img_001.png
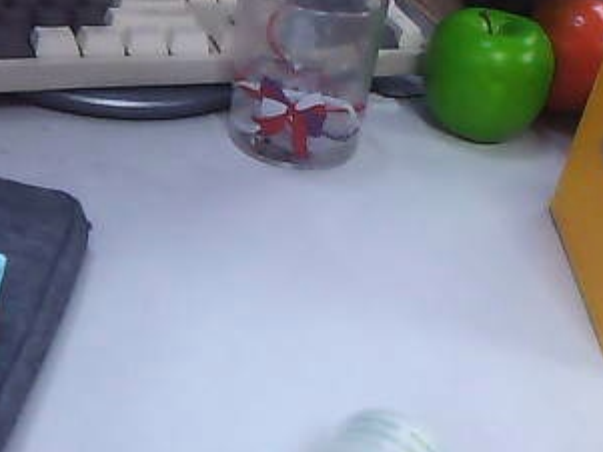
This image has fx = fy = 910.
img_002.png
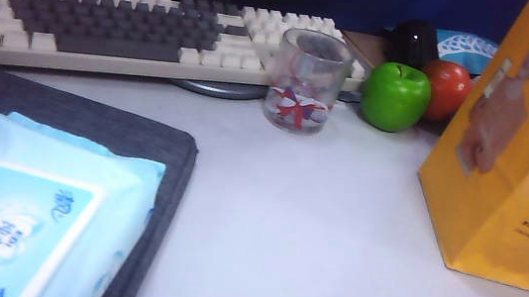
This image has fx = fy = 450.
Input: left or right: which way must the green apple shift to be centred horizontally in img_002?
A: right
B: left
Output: B
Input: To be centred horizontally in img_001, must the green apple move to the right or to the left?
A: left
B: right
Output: A
